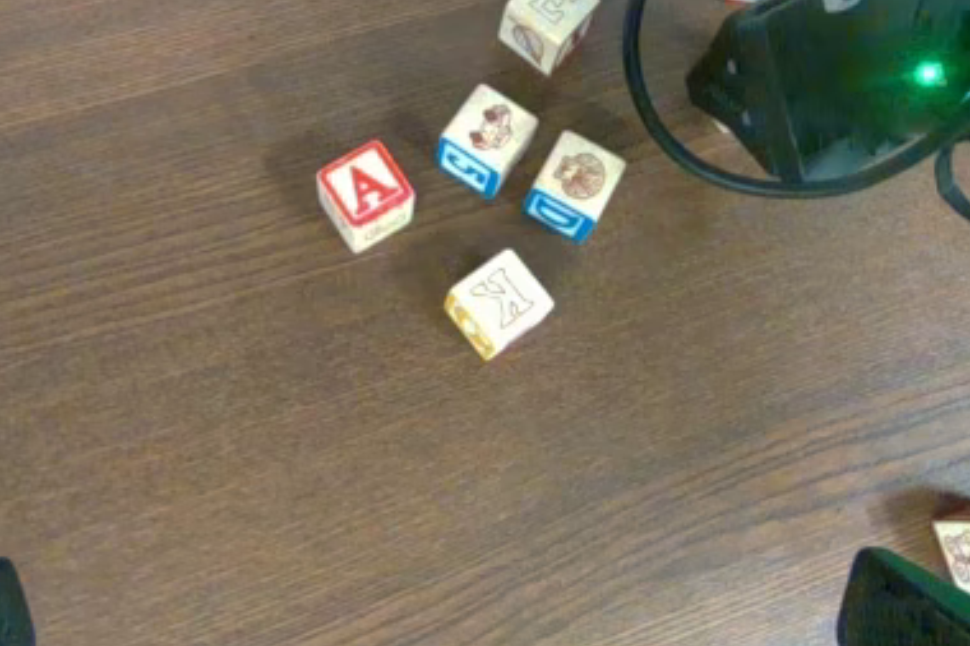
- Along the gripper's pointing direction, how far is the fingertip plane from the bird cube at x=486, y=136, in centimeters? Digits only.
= 27.5
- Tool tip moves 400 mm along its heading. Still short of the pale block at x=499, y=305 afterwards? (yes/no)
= No.
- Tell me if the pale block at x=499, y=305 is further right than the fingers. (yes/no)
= Yes.
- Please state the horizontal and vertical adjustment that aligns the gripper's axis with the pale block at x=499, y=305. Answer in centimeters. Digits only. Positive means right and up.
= (2.3, -7.2)
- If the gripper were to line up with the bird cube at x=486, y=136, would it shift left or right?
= right
